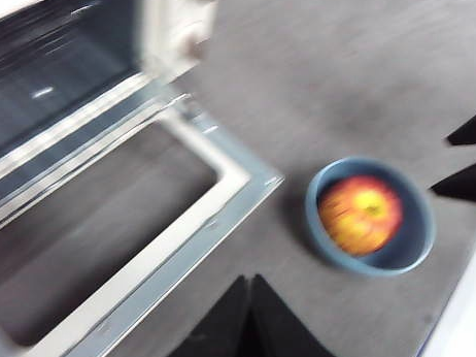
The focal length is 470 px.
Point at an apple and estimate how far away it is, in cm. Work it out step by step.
Position in the image: (361, 213)
Edges: (338, 181), (384, 244)
Apparent size = √((384 − 338)² + (244 − 181)²) = 78 px
Real size ≈ 7.2 cm
Depth = focal length × real size / apparent size = 470 × 7.2 / 78 = 43.4 cm
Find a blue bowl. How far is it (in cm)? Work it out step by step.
Position in the image: (404, 252)
Edges: (308, 188), (429, 249)
Apparent size = √((429 − 308)² + (249 − 188)²) = 136 px
Real size ≈ 12.5 cm
Depth = focal length × real size / apparent size = 470 × 12.5 / 136 = 43.2 cm
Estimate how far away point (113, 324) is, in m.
0.348
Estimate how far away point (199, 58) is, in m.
0.471
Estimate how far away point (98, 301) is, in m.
0.354
